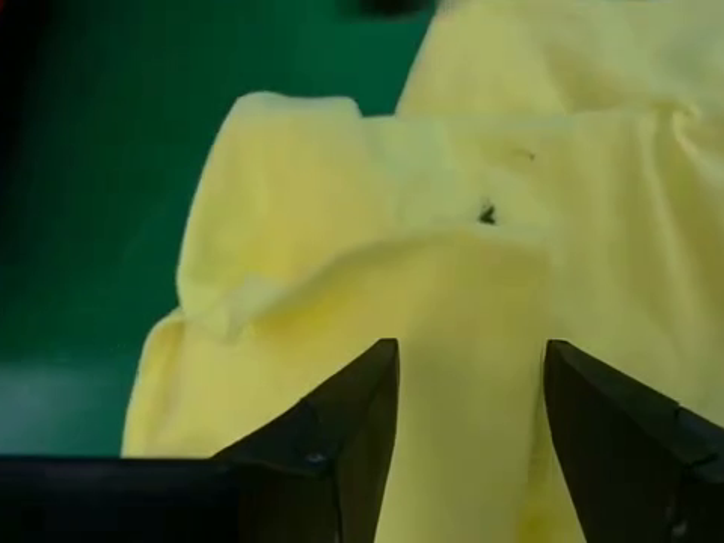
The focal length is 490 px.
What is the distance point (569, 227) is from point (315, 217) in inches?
2.82

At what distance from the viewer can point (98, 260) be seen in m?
0.244

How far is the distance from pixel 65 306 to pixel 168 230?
73 millimetres

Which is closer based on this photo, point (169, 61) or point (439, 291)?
point (439, 291)

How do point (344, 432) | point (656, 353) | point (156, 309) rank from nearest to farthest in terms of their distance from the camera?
point (344, 432) → point (656, 353) → point (156, 309)

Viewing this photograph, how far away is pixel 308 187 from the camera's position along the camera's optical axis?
14.9 centimetres

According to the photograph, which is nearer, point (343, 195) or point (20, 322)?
point (343, 195)

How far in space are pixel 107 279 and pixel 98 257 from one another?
15 millimetres

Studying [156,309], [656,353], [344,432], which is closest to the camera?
[344,432]

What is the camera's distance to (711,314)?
10.5 centimetres

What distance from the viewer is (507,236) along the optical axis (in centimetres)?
12.1

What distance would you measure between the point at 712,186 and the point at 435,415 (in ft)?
0.288

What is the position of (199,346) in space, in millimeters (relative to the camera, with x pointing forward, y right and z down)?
(174, -55, 26)

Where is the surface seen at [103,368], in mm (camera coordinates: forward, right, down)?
(226, -113, 43)

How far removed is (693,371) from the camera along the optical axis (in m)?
0.104

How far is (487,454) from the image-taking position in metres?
0.119

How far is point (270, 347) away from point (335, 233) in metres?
0.042

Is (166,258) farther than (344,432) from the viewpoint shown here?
Yes

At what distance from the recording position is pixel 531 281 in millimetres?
120

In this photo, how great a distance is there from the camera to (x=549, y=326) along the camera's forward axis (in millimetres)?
119

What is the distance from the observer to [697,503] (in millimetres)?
50

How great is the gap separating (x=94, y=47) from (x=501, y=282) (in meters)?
0.277

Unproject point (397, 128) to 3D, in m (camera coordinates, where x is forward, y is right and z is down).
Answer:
(0.150, 0.011, -0.044)
